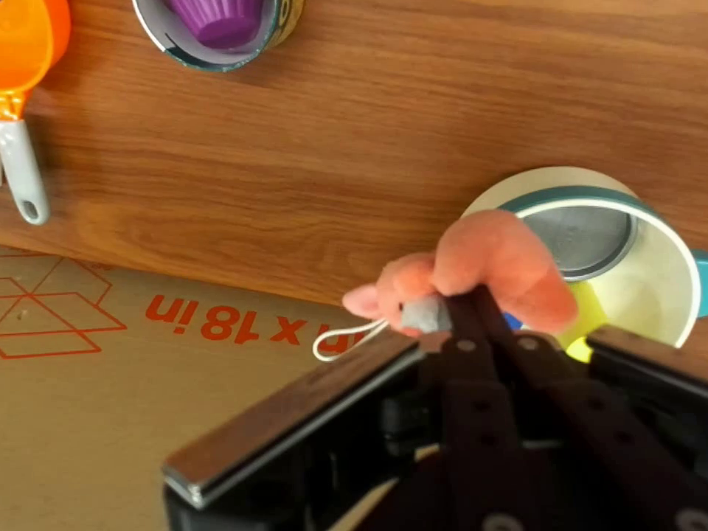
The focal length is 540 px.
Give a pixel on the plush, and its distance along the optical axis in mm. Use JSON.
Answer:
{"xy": [505, 270], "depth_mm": 164}

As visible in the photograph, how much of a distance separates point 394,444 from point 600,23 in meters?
0.239

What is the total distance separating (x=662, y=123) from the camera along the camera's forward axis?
0.910 ft

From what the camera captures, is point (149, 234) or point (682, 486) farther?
point (149, 234)

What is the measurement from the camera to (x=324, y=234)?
1.107 feet

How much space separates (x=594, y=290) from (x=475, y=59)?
0.501ft

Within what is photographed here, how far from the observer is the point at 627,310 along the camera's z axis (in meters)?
0.313

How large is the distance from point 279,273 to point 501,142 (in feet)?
0.530

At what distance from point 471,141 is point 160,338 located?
23.7cm

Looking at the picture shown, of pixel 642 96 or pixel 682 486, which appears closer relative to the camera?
pixel 682 486

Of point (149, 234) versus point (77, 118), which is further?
point (149, 234)

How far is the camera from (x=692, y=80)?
0.870 feet

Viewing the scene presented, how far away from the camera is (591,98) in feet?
0.907

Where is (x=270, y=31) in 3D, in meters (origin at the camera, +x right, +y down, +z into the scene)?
(-0.036, -0.102, 0.237)

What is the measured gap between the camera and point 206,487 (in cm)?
8.3

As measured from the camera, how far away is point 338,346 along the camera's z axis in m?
0.373

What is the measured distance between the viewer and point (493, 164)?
30.1 centimetres

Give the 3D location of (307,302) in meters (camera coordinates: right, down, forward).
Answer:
(-0.034, 0.027, 0.394)
